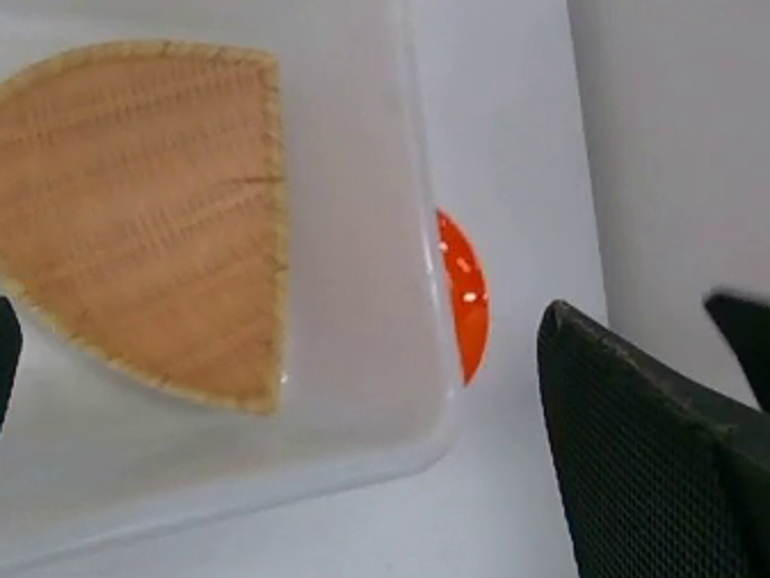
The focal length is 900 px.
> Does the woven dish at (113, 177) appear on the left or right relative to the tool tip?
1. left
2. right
1.
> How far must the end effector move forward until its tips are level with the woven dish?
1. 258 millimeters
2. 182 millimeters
1.
